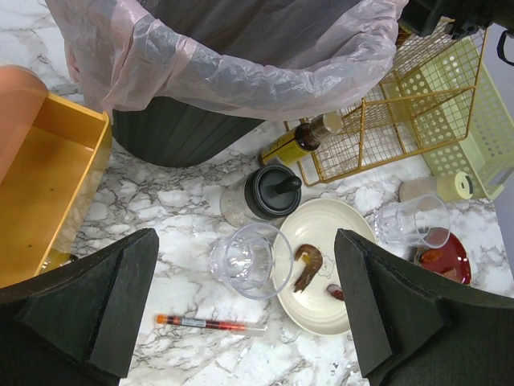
Is the claim 'the yellow tray near (x=49, y=185) is not on the right side of the photo' correct?
Answer:
Yes
If I draw an arrow from the sauce bottle near (x=300, y=141) to the gripper, does it point right or left?
Answer:
Left
